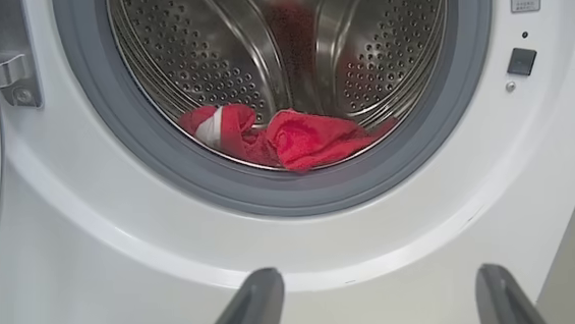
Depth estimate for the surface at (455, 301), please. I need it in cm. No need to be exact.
roughly 51cm
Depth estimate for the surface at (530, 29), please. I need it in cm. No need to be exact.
roughly 40cm
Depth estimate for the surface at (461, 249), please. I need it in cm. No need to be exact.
roughly 49cm
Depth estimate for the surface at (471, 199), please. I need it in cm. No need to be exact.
roughly 48cm
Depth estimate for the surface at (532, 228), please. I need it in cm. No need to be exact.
roughly 47cm
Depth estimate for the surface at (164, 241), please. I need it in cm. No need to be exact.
roughly 51cm
